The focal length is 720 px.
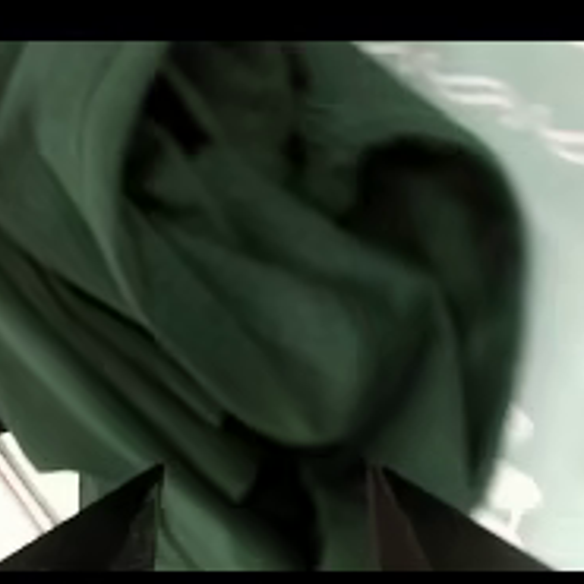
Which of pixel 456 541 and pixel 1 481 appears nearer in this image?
pixel 456 541

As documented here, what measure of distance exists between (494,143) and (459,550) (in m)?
0.098

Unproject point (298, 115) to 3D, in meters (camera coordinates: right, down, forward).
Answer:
(0.002, -0.052, 0.216)

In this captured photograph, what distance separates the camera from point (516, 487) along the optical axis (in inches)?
7.81

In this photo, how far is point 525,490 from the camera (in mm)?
196

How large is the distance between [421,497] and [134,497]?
0.067 meters

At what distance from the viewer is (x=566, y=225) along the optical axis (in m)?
0.174

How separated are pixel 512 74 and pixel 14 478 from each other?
0.390m

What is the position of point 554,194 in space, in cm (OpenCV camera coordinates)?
(6.1, -2.3, 17.5)

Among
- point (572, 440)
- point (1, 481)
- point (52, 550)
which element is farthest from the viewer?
point (1, 481)

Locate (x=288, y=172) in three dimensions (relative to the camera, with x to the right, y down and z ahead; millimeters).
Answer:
(-1, -36, 220)

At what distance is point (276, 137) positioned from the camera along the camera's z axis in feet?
0.723

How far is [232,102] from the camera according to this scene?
22.0cm

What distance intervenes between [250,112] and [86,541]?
0.441ft

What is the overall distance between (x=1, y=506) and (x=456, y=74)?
1.371 feet

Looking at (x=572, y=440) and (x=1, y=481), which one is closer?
(x=572, y=440)

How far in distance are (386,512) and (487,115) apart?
100 millimetres

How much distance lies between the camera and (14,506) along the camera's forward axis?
1.489 ft

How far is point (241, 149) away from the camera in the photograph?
0.223 metres

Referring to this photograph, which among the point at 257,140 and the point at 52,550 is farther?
the point at 257,140

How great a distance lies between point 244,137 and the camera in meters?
0.222

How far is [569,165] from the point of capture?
17.1 centimetres

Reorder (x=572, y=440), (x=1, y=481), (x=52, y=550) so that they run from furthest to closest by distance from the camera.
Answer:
(x=1, y=481) > (x=572, y=440) > (x=52, y=550)
